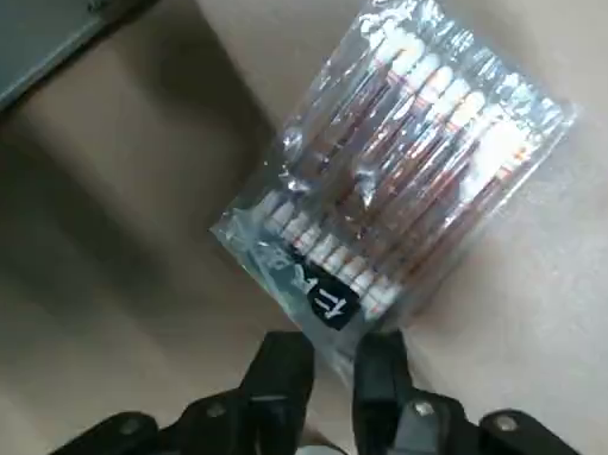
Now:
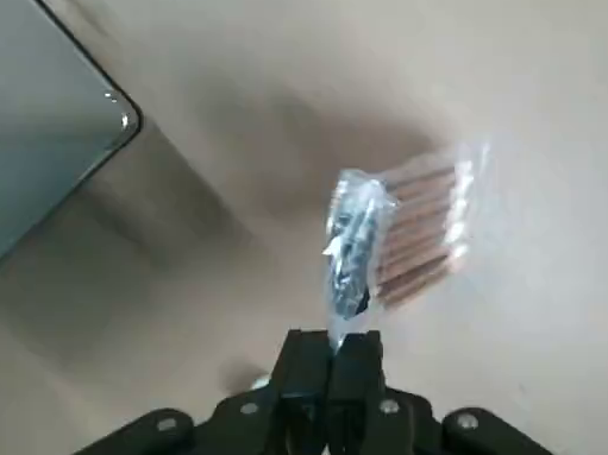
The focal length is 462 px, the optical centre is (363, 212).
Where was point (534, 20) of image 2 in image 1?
out of view
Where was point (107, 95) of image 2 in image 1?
out of view
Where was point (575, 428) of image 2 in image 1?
out of view
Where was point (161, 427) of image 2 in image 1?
on the gripper
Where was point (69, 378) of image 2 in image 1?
[25, 377]
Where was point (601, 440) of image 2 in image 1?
out of view
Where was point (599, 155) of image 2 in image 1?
out of view
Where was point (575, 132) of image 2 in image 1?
out of view
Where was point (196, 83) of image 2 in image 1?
out of view
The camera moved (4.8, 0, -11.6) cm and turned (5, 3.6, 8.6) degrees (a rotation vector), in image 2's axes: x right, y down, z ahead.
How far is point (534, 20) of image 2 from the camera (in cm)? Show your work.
Match in image 1: out of view, so can't triangulate
Estimated depth ≈ 25.2 cm
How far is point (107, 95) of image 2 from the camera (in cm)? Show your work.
Match in image 1: out of view, so can't triangulate
Estimated depth ≈ 25.4 cm
